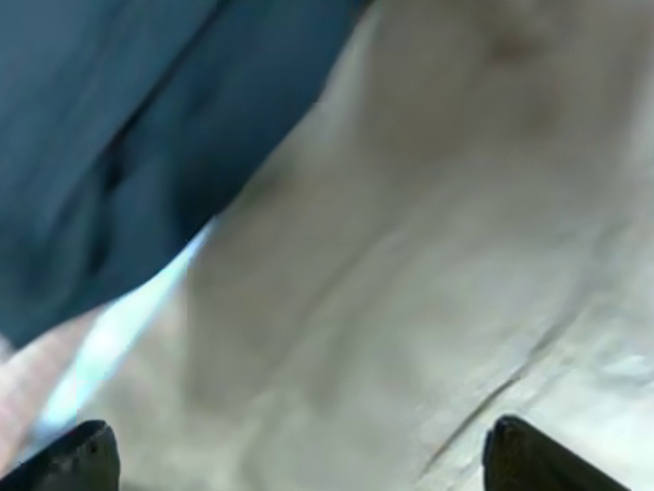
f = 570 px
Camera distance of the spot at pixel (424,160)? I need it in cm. 19 centimeters.
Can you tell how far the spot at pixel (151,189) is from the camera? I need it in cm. 16 centimeters.
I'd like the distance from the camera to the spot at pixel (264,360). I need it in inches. 7 inches.
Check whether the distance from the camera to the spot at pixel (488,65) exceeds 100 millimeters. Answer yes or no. Yes.
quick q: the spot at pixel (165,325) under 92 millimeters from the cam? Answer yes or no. No.
